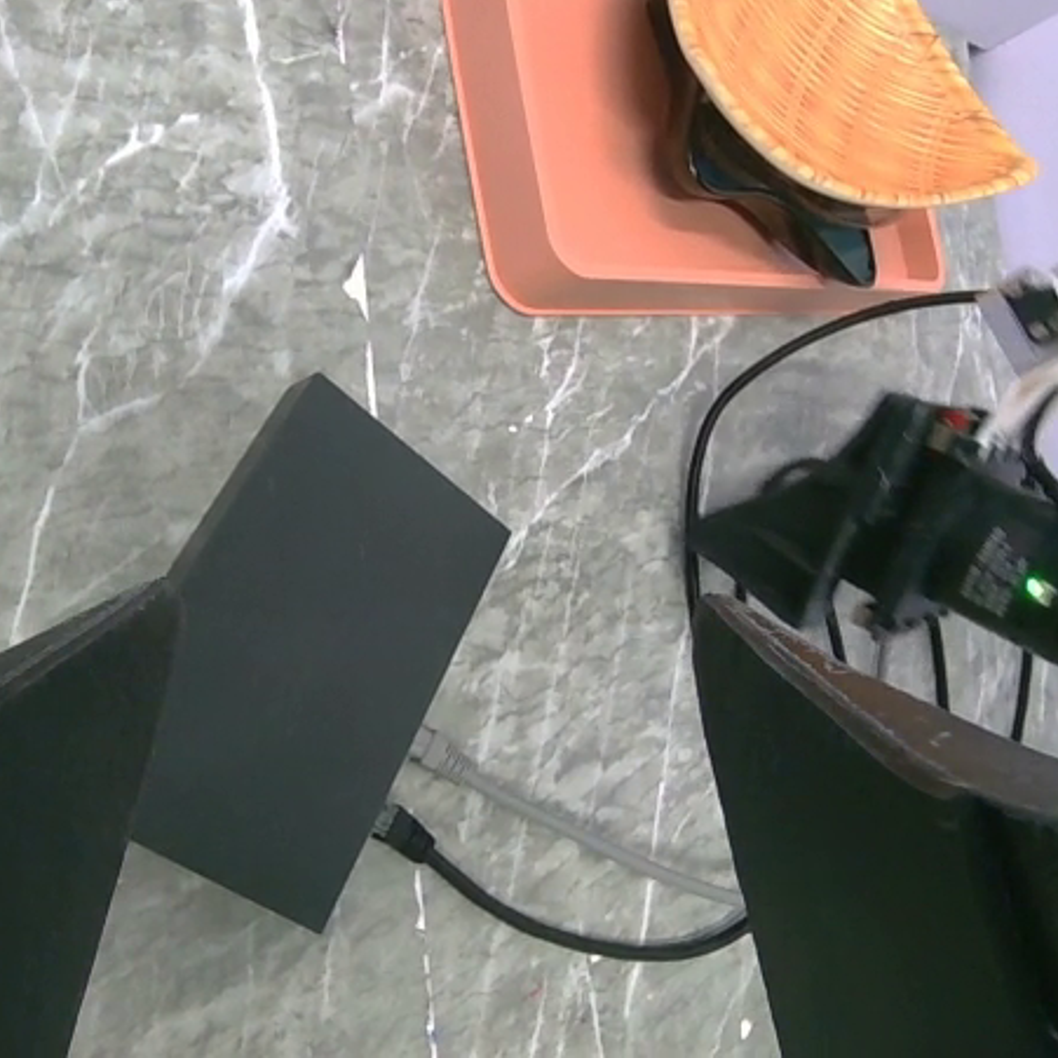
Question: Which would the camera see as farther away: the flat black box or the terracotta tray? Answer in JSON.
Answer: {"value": "terracotta tray"}

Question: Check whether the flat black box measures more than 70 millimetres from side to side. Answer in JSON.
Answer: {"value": true}

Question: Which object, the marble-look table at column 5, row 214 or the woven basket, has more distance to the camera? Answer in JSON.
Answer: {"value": "woven basket"}

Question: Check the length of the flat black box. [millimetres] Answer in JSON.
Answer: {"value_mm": 155}

